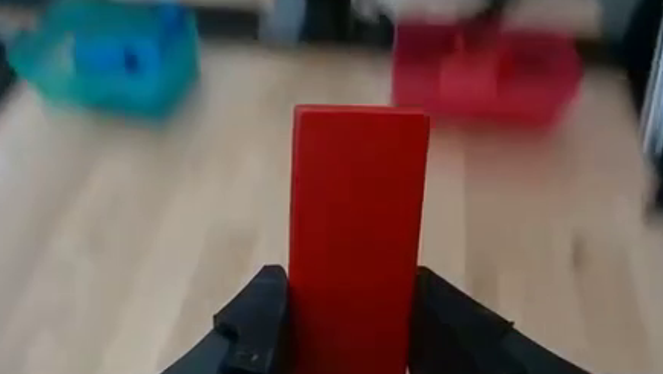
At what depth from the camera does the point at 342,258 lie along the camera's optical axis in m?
0.095

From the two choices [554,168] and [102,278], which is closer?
[102,278]

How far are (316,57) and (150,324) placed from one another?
1.275 feet

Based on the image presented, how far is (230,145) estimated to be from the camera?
0.533 m

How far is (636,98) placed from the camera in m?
0.586

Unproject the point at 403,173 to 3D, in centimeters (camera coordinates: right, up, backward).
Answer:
(1.3, 0.2, -9.4)

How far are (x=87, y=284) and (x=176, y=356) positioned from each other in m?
0.112

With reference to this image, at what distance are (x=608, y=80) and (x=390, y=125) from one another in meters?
0.618

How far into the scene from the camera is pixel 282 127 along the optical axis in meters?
0.551

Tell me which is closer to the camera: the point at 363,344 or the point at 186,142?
the point at 363,344

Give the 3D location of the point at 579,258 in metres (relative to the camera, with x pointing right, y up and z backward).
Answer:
(0.220, -0.064, -0.445)

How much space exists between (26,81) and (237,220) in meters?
0.310

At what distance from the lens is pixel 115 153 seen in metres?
0.525

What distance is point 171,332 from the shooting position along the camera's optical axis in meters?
0.395

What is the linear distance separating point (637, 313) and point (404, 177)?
0.411 metres

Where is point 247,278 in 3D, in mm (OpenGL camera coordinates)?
(-74, -80, -427)

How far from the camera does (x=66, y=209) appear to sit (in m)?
0.475

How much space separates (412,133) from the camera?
93 mm

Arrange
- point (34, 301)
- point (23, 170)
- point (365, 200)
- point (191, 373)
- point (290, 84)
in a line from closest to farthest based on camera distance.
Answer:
point (191, 373) < point (365, 200) < point (34, 301) < point (23, 170) < point (290, 84)

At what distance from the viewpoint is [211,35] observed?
26.19 inches

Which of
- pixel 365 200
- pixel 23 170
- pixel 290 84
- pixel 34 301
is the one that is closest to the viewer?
pixel 365 200
